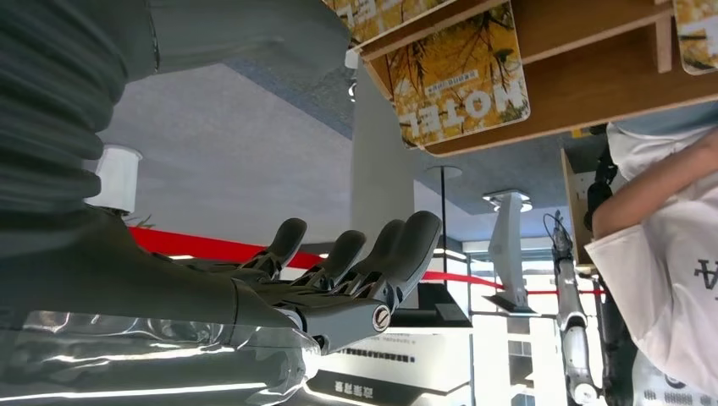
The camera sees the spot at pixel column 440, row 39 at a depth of 6 inches.
